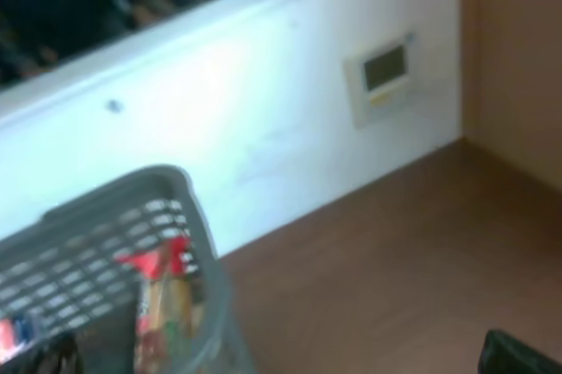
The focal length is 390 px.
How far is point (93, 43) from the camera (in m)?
0.507
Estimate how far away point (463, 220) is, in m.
0.638
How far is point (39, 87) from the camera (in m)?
0.495
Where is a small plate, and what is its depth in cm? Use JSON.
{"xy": [384, 69], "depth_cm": 63.8}
